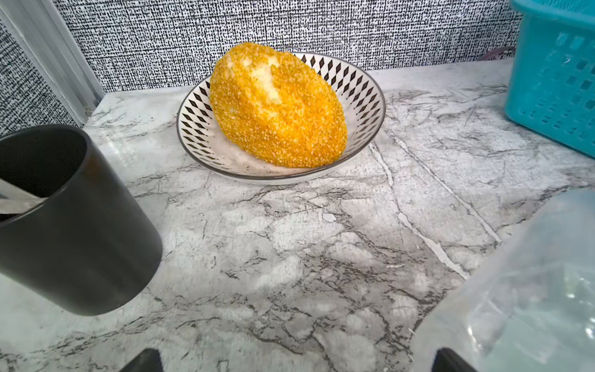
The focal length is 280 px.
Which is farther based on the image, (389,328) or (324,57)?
(324,57)

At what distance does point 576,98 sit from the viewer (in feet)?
0.821

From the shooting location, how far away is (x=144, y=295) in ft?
0.619

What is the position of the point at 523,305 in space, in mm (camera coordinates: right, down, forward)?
(146, 73, 180)

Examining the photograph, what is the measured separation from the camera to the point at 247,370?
158 mm

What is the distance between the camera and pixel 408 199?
0.239m

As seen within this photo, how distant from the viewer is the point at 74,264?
15.4 centimetres

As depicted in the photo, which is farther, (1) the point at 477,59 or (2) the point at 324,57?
(1) the point at 477,59

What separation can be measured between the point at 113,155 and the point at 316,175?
0.210 meters

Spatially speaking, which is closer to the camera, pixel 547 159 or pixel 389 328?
pixel 389 328

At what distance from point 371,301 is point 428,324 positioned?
0.036 m

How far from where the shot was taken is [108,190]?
0.539 ft

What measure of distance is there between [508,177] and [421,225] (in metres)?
0.100

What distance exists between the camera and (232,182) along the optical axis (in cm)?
25.6

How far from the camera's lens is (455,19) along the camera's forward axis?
1.294 feet

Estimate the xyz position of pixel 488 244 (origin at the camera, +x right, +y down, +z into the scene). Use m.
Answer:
(0.143, 0.042, 0.210)

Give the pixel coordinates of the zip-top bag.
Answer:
[574, 316]

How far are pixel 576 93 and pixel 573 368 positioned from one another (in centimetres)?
20.9
